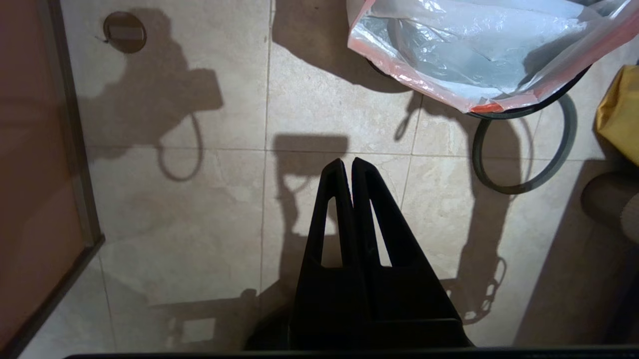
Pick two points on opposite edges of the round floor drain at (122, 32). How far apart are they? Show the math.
Real size: about 6.0 cm
Opposite edges: (104, 32), (145, 32)
Size in the image = 145 - 104 = 41 px
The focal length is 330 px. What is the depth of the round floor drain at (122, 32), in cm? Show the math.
Distance = focal length * real size / size in the image = 330 * 6.0 / 41 = 48.3 cm
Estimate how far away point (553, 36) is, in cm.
32.3
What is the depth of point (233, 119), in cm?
58.5
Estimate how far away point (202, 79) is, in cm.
55.0
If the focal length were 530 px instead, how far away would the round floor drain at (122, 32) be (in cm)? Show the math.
Distance = focal length * real size / size in the image = 530 * 6.0 / 41 = 77.6 cm
